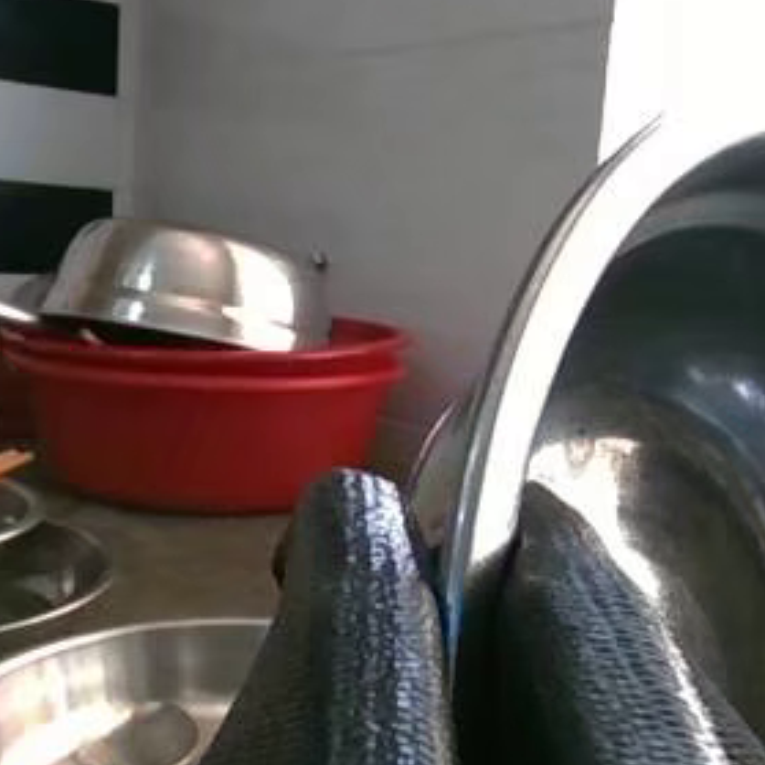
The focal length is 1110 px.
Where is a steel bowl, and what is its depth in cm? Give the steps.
Position in the image: (127, 272)
Opposite edges: (62, 264), (325, 305)
Span in the image = √((325 − 62)² + (305 − 264)²) = 266 px
True span ≈ 17.4 cm
Depth = focal length × true span ÷ span in the image = 1110 × 17.4 ÷ 266 = 72.6 cm
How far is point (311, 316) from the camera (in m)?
0.725
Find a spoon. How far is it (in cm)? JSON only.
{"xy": [152, 741], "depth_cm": 36.4}
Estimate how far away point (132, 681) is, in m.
0.384
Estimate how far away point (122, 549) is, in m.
0.604
